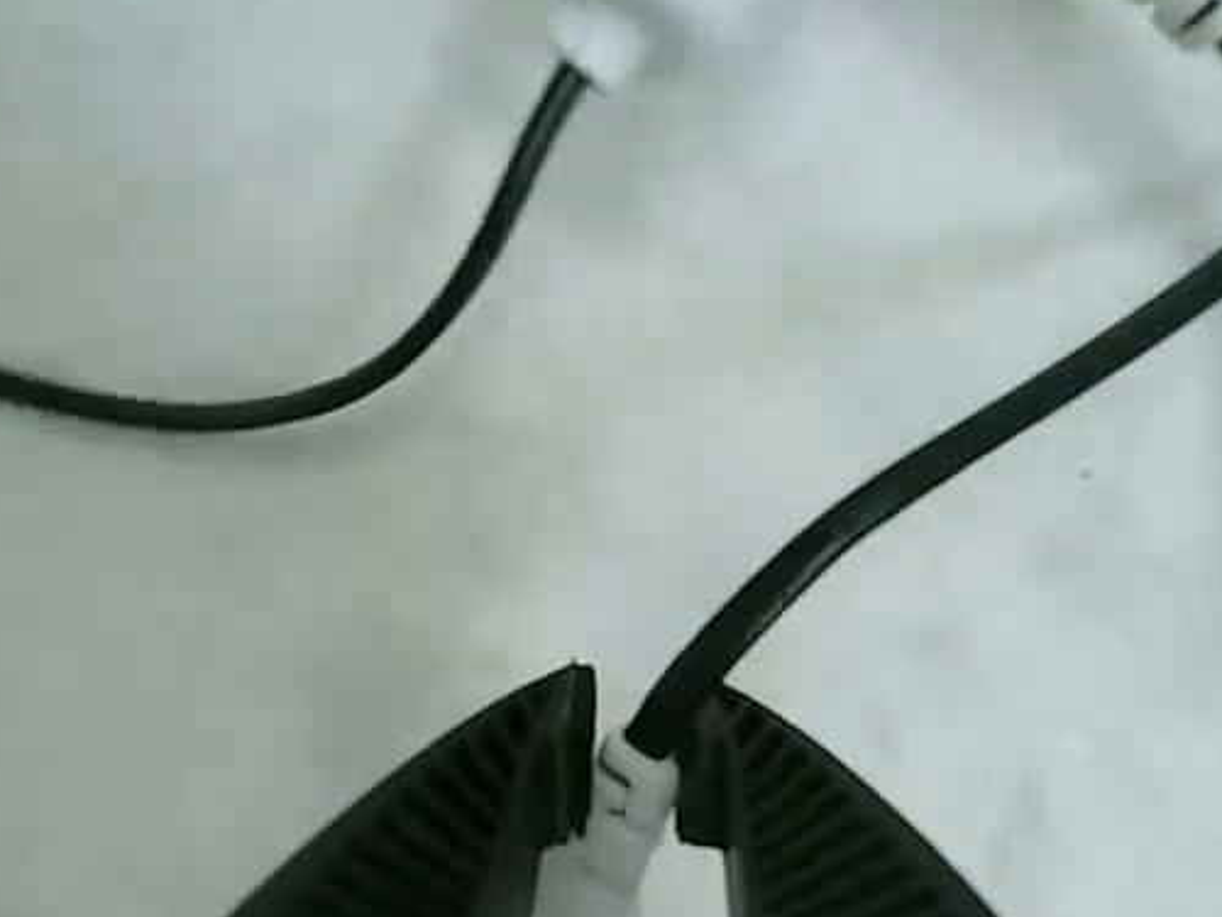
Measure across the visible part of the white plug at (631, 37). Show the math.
True size ≈ 2.3 cm
Endpoints: (553, 37), (746, 37)
Size in the image = 746 − 553 = 193 px
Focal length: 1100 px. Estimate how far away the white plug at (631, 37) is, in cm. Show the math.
Distance = focal length × true size ÷ size in the image = 1100 × 2.3 ÷ 193 = 13.1 cm
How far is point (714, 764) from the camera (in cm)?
12.3
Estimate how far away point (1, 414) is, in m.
0.16
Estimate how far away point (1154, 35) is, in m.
0.13
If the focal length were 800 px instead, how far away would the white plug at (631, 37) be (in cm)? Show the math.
Distance = focal length × true size ÷ size in the image = 800 × 2.3 ÷ 193 = 9.5 cm
